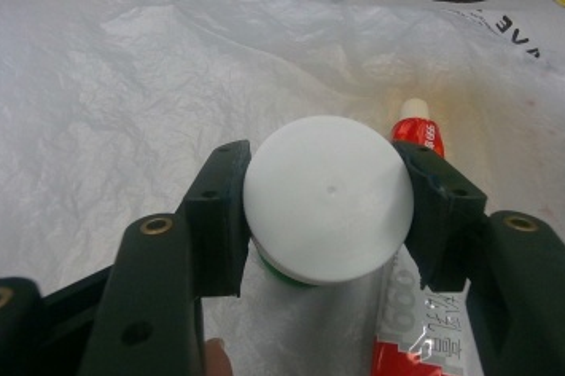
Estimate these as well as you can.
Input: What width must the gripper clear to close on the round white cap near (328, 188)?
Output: 3.8 cm
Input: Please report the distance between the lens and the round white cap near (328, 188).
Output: 7.6 cm
